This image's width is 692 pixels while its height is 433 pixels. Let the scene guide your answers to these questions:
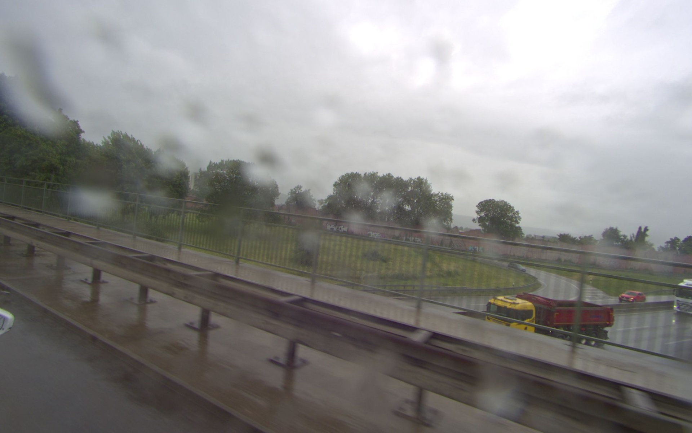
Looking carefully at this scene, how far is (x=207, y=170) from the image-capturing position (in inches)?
2766

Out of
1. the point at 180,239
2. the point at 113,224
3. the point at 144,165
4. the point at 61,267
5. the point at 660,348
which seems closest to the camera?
the point at 660,348

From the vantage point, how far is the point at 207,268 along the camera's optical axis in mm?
7578

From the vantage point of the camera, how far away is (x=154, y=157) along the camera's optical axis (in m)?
65.4

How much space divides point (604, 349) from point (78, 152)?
49.5 metres

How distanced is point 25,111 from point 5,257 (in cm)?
3553

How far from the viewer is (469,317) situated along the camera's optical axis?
101ft

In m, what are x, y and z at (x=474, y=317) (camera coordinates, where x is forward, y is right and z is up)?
(31.25, 11.17, -7.68)

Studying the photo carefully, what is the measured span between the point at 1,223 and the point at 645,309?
34.8 feet

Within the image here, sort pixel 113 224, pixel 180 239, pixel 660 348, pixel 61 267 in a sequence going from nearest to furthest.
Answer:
pixel 660 348 < pixel 61 267 < pixel 180 239 < pixel 113 224

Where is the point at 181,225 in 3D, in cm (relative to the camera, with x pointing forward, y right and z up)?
(989, -461, 3)

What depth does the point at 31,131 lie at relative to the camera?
29739mm

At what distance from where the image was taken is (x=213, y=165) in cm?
7168

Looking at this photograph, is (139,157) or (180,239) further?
(139,157)

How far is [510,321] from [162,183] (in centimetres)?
6171

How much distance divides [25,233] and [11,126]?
1351 inches

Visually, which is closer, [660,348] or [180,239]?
[660,348]

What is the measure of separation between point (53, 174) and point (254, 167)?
1723 inches

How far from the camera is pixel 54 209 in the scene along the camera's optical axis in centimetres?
1423

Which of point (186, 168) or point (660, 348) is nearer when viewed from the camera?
point (660, 348)

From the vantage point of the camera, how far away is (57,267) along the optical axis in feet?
19.9

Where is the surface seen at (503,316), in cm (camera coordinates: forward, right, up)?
(2418, 1061, -589)

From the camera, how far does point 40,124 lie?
31663mm
